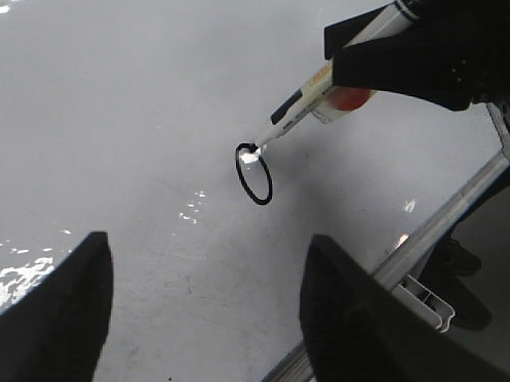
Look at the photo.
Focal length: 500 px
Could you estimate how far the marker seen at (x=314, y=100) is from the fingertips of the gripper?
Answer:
7.8 in
